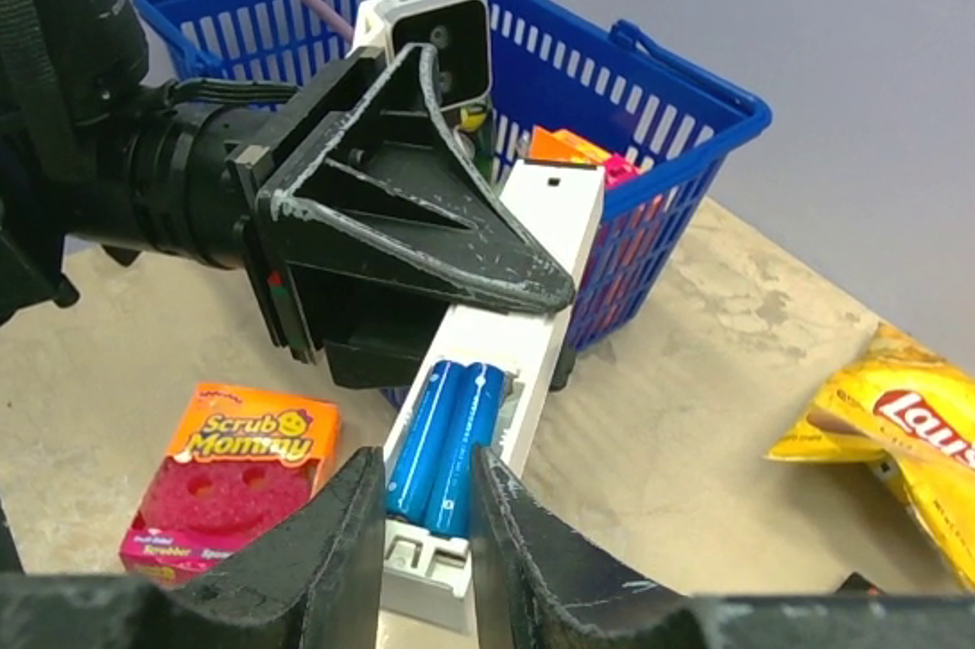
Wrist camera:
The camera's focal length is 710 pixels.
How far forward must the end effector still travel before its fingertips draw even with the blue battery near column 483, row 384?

0.023 meters

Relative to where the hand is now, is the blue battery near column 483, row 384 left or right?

Right

